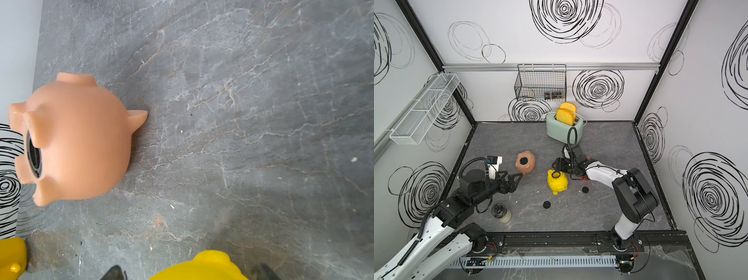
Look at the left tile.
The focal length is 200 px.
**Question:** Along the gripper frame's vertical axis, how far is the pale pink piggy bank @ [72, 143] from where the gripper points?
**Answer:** 2.2 centimetres up

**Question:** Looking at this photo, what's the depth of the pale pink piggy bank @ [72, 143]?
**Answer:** 17.1 centimetres

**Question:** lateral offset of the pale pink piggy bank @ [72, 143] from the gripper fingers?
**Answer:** 9.8 centimetres to the left

